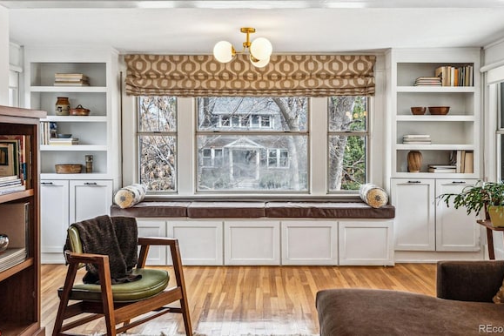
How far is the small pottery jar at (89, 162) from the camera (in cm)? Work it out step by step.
Edges: (89, 154), (89, 173)
Physical size ≈ 21.7 cm
Apparent size = 173 - 154 = 19 px
Focal length ≈ 470 px
Depth = focal length × physical size / apparent size = 470 × 21.7 / 19 = 536.8 cm
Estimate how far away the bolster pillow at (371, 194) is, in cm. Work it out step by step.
Edges: (359, 195), (388, 195)
Physical size ≈ 30.9 cm
Apparent size = 388 - 359 = 29 px
Depth = focal length × physical size / apparent size = 470 × 30.9 / 29 = 500.8 cm
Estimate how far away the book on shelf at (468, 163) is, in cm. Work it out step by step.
Edges: (468, 151), (468, 173)
Physical size ≈ 24.7 cm
Apparent size = 173 - 151 = 22 px
Depth = focal length × physical size / apparent size = 470 × 24.7 / 22 = 527.7 cm
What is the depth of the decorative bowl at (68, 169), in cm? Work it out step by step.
Edges: (55, 168), (82, 168)
Physical size ≈ 31.0 cm
Apparent size = 82 - 55 = 27 px
Depth = focal length × physical size / apparent size = 470 × 31.0 / 27 = 539.6 cm
